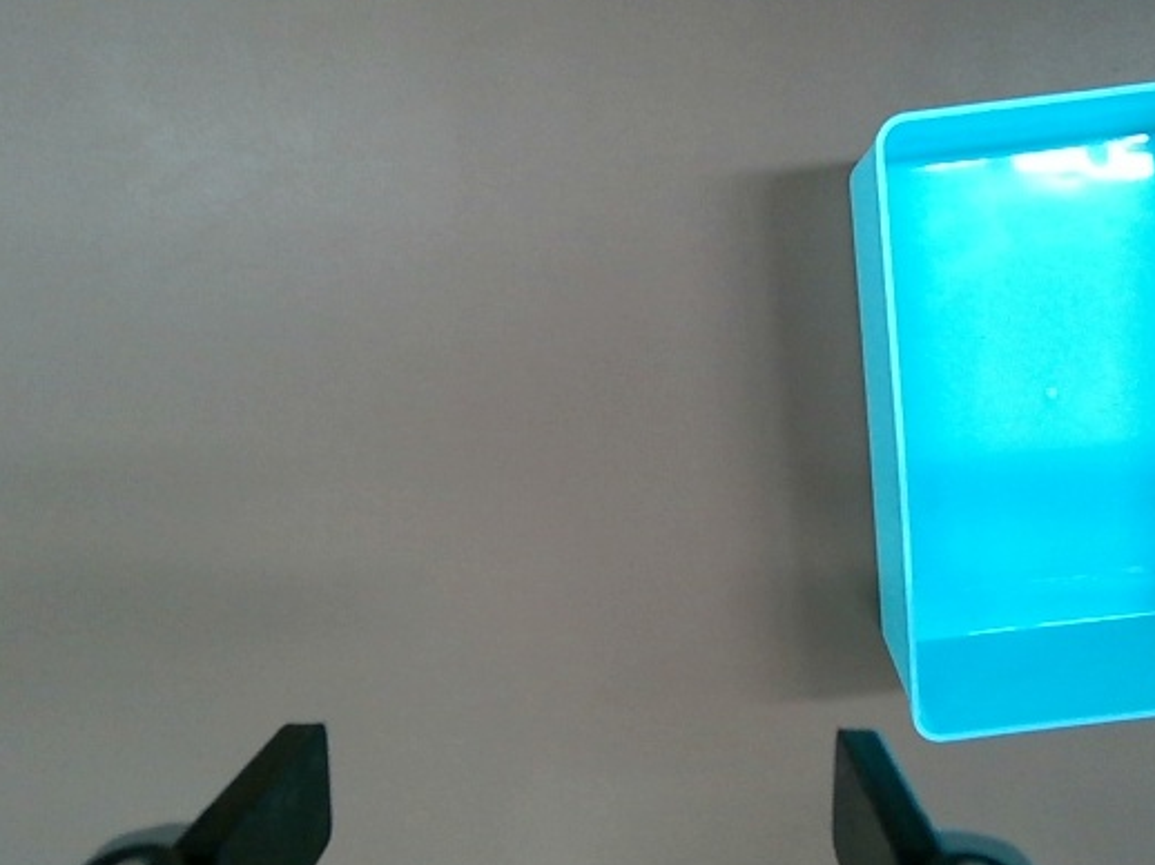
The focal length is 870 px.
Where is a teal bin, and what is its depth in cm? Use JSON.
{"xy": [890, 453], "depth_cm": 45.9}
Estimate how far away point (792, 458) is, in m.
0.533
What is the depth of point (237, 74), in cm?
49.6
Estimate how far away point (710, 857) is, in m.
0.583
